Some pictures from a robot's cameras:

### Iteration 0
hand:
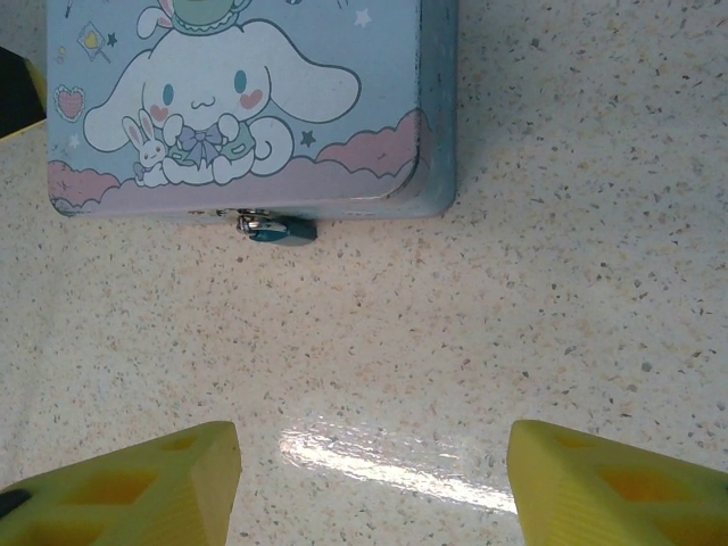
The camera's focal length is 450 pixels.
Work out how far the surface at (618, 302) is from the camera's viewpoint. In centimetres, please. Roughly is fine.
18 cm.
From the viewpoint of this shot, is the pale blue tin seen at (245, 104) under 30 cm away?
Yes.
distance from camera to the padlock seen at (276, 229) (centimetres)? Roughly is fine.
21 cm.

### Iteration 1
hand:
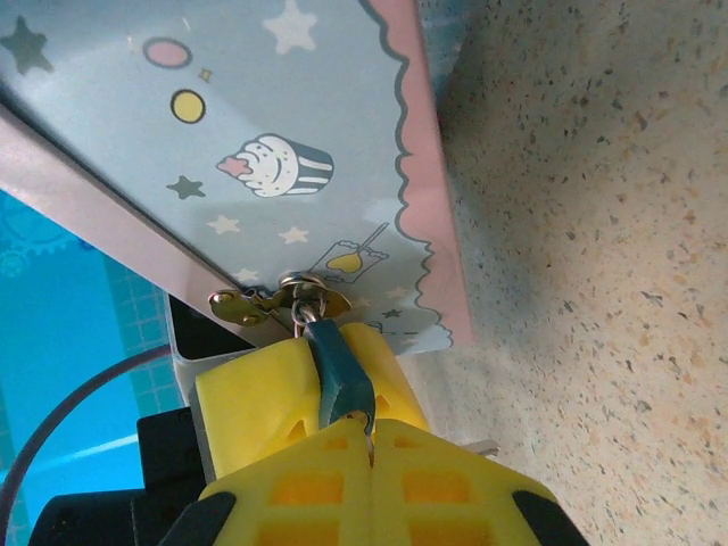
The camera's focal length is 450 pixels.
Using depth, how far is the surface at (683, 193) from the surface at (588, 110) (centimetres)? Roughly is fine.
3 cm.
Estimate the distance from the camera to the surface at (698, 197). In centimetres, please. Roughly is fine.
9 cm.
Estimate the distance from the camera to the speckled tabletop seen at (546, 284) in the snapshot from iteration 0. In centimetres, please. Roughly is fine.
19 cm.
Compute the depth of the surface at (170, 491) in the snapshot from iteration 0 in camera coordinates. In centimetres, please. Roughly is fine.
7 cm.

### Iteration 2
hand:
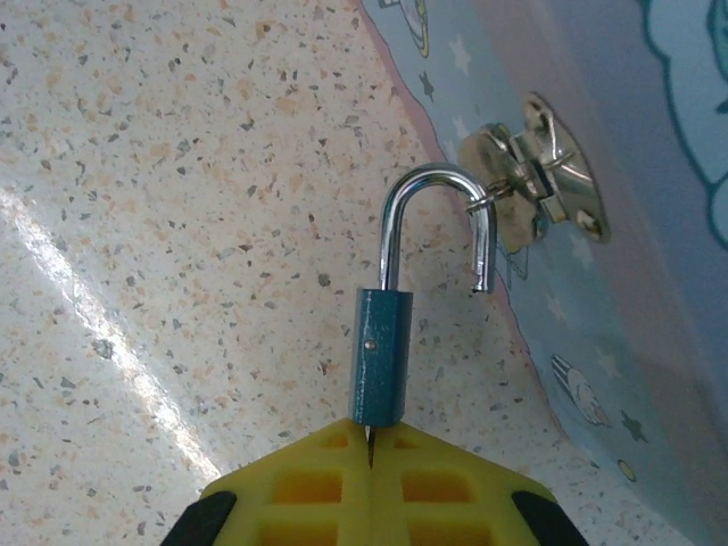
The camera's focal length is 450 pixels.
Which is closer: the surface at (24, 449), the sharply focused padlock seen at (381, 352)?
The sharply focused padlock seen at (381, 352).
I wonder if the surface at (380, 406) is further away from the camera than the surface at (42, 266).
No.

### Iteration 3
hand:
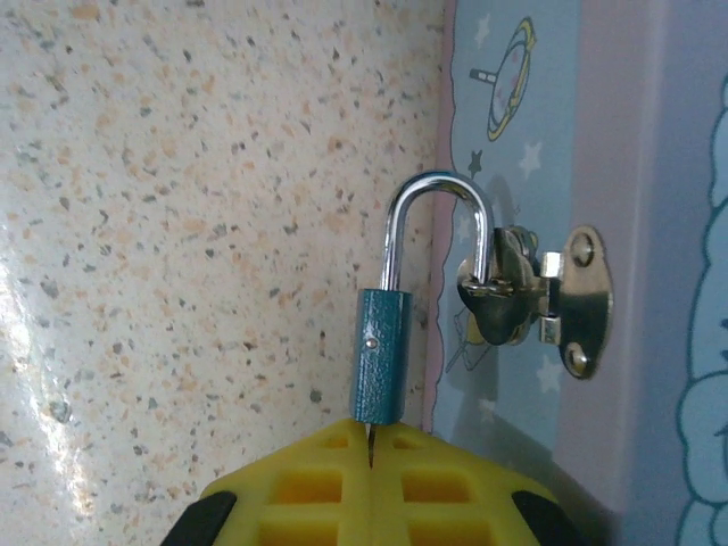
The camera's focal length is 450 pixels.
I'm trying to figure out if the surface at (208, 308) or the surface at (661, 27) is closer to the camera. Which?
The surface at (661, 27).
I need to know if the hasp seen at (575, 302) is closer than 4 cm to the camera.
No.
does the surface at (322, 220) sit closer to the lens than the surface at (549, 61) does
No.
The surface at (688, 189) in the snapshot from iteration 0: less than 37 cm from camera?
Yes.
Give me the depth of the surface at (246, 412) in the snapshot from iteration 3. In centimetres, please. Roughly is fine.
12 cm.
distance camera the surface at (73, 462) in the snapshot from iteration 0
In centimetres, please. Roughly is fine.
31 cm.
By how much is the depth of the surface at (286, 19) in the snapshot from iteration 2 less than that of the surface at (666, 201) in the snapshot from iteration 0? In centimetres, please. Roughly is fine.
6 cm.
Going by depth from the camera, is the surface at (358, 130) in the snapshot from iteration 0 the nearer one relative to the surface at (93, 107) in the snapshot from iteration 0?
Yes.
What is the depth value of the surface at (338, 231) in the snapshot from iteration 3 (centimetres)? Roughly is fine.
12 cm.
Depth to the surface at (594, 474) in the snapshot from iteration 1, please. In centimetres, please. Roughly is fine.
16 cm.
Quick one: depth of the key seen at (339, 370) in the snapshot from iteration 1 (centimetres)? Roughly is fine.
9 cm.
